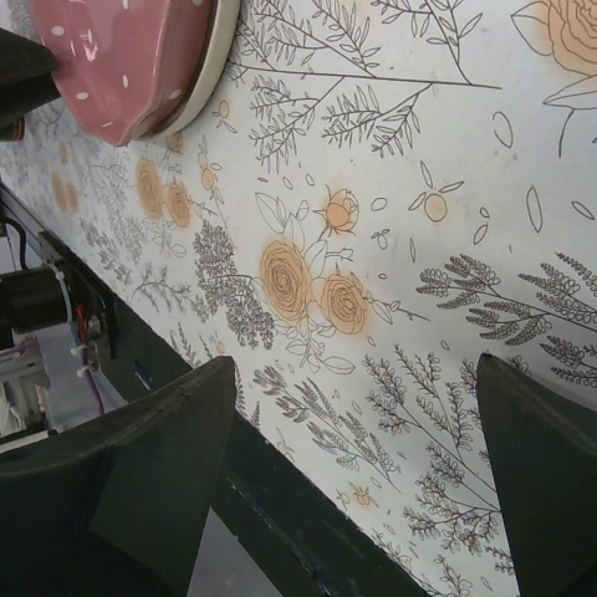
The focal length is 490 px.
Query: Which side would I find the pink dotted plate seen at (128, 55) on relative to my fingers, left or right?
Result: left
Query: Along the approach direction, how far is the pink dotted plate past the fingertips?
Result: 17.7 centimeters
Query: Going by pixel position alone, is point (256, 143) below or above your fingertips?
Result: above
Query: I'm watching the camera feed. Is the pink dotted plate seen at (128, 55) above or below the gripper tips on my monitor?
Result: above
